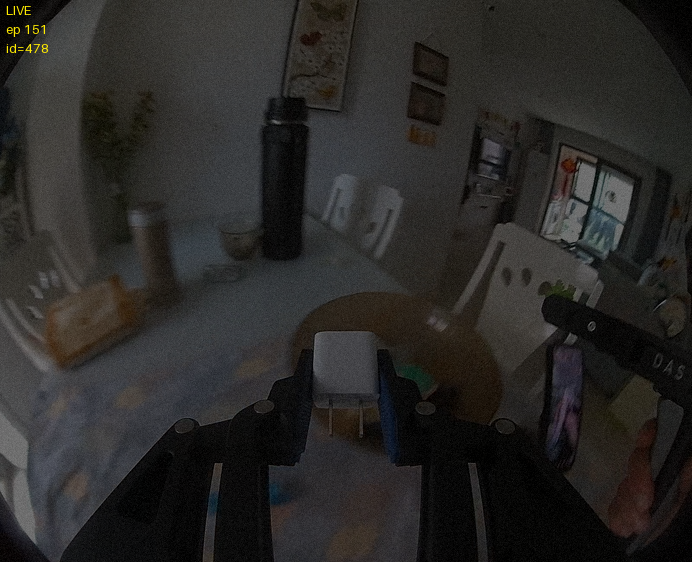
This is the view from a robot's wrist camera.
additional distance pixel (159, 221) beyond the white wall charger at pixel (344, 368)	26.2cm
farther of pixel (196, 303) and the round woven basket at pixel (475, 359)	pixel (196, 303)
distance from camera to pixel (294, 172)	52.5cm
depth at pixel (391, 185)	126.7cm
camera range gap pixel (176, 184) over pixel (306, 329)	42.0cm
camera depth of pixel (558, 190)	368.9cm
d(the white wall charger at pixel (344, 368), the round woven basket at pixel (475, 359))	29.8cm
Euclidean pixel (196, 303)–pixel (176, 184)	58.2cm
